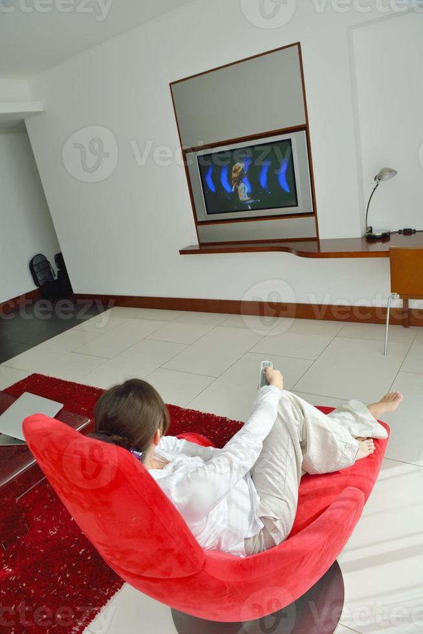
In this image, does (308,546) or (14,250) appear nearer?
(308,546)

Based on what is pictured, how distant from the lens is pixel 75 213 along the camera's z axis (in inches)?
204

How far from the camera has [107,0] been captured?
3.18 metres

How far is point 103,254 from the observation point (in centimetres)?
516

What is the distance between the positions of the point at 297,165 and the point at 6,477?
2905 millimetres

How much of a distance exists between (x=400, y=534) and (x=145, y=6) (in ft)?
12.5

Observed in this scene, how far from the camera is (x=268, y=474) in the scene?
1.48 meters

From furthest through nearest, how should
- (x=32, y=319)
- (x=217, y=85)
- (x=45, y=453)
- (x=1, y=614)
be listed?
1. (x=32, y=319)
2. (x=217, y=85)
3. (x=1, y=614)
4. (x=45, y=453)

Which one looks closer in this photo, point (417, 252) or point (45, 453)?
point (45, 453)

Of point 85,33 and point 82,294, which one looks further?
point 82,294

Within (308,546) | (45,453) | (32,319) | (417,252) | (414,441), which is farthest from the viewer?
(32,319)

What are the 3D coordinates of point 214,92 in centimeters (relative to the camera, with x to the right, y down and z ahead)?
(2, -183, 371)

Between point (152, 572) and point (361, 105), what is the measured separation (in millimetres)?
3281

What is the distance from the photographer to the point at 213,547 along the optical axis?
130 centimetres

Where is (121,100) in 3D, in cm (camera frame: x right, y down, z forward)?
(-84, -202, 425)

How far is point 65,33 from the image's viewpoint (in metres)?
3.68

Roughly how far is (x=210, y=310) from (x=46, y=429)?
3.59m

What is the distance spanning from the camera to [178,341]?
3.98 metres

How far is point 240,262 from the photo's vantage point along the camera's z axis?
4160 millimetres

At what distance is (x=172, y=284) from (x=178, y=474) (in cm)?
361

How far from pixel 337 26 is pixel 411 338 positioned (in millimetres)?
2215

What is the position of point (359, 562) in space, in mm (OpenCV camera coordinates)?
(544, 899, 1670)

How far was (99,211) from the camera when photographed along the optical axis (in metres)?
4.95
